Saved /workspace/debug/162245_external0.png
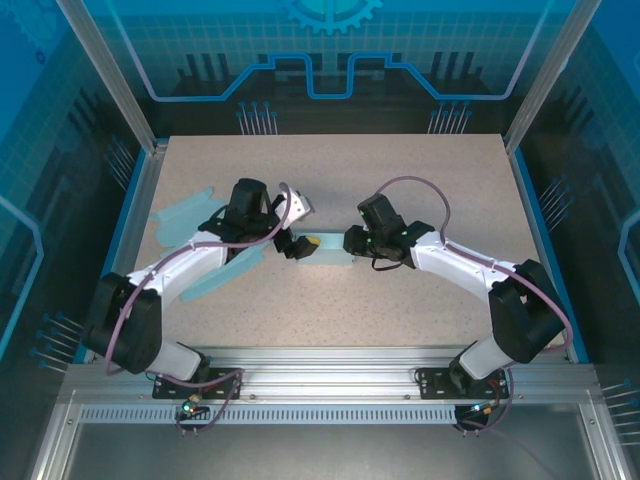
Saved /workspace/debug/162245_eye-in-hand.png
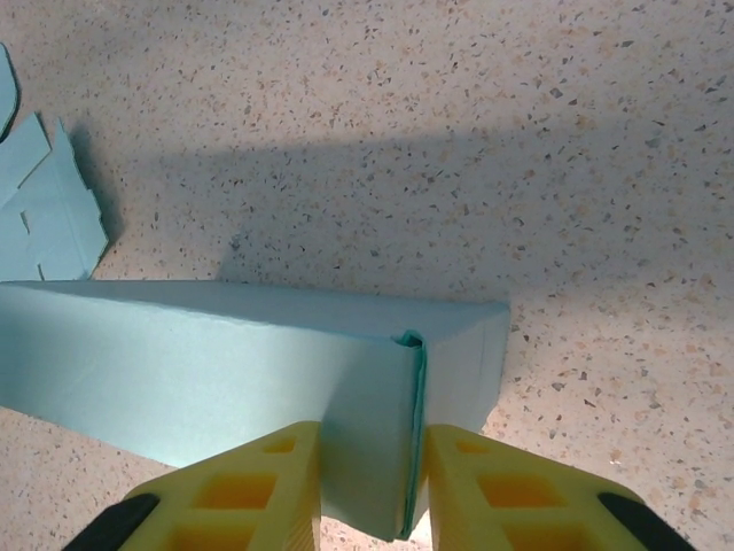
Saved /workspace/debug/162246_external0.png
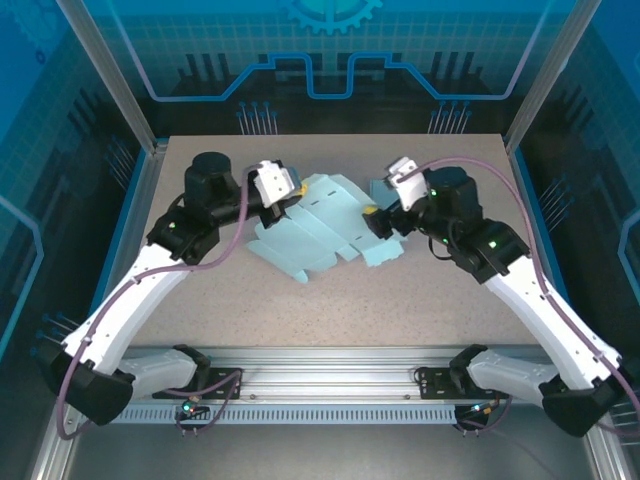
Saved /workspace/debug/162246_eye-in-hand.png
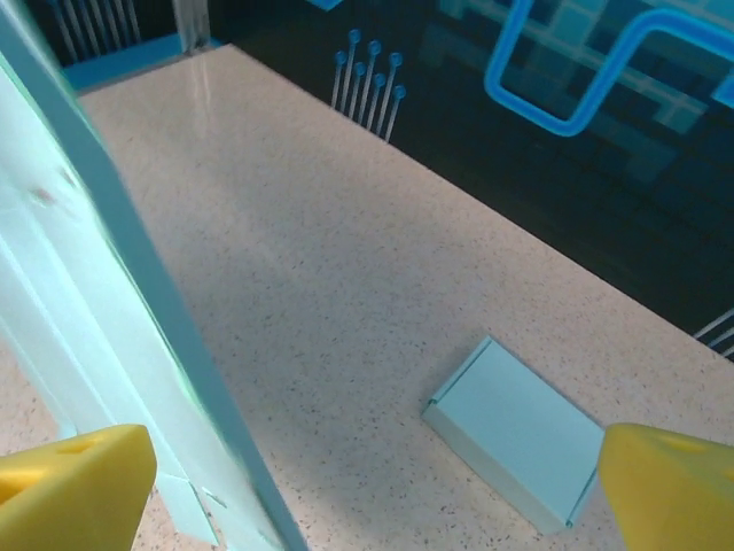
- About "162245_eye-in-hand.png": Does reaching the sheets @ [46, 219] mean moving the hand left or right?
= left
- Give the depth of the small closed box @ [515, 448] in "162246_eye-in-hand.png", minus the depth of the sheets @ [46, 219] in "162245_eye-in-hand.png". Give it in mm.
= 85
